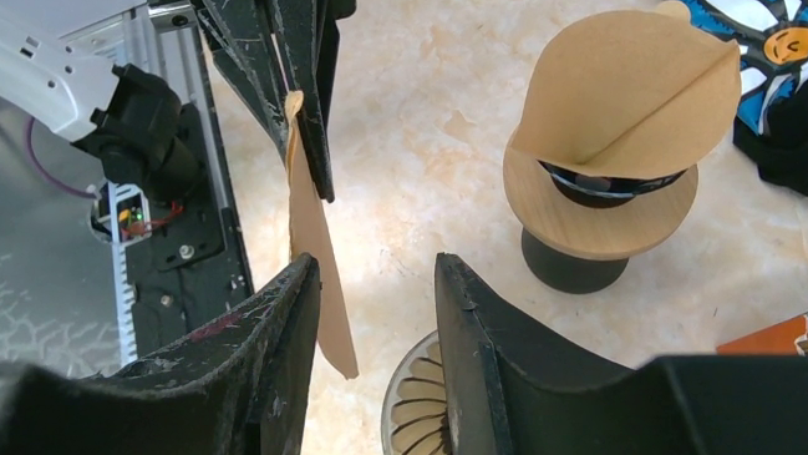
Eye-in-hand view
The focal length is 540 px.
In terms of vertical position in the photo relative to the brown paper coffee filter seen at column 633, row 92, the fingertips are further down.
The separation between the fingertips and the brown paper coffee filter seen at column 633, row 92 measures 22.7 centimeters.
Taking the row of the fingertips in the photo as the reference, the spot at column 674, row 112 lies above it.
